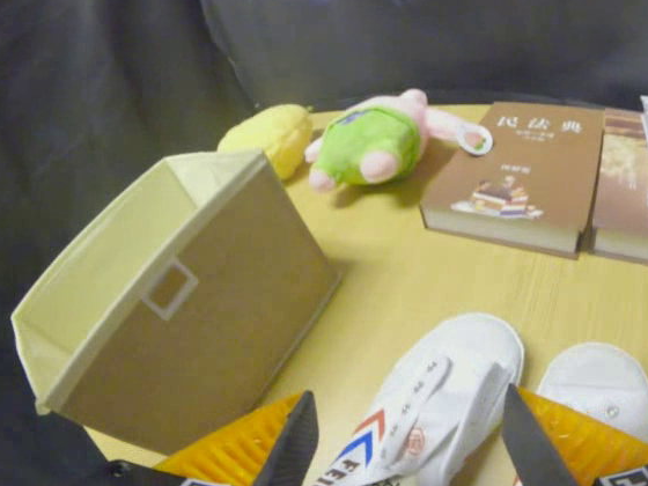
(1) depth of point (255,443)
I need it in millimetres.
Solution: 102 millimetres
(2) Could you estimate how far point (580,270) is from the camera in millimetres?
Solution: 274 millimetres
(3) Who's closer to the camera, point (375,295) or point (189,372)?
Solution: Point (189,372)
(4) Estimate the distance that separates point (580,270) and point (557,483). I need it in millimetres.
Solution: 270 millimetres
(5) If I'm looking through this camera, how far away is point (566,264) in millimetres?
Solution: 285 millimetres
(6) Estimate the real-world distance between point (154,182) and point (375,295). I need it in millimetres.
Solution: 296 millimetres
